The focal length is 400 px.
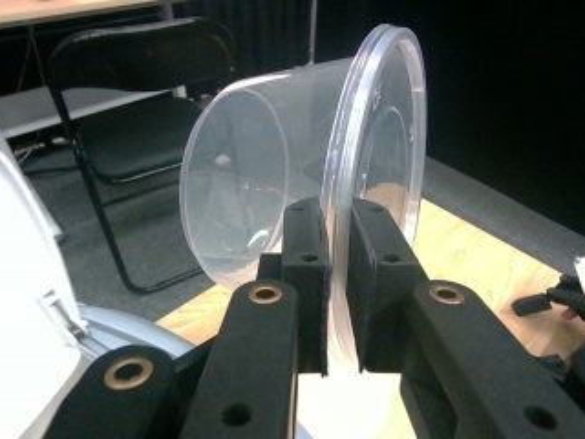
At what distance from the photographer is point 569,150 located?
1307 mm

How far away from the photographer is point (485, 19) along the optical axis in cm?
132.4

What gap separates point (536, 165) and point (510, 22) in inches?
19.52

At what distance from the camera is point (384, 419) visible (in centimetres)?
39.3

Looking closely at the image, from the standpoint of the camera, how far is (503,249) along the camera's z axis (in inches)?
23.02

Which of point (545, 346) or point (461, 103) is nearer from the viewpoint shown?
point (545, 346)

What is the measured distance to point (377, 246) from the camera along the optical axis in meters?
0.08

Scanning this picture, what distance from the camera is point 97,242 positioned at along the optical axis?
1404 millimetres

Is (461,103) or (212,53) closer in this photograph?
(212,53)

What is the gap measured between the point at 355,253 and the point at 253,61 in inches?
97.63

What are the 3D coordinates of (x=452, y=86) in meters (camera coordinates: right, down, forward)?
(0.619, -0.513, 1.524)

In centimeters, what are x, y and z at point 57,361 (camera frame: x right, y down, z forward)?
(-10.6, 6.4, 17.9)

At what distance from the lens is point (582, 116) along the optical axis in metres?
1.24

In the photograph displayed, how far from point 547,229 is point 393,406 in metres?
1.33

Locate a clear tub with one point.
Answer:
(275, 183)

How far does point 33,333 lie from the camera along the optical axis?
16.6 cm

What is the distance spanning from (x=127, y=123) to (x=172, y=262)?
47.0cm

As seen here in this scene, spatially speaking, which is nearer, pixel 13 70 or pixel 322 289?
pixel 322 289
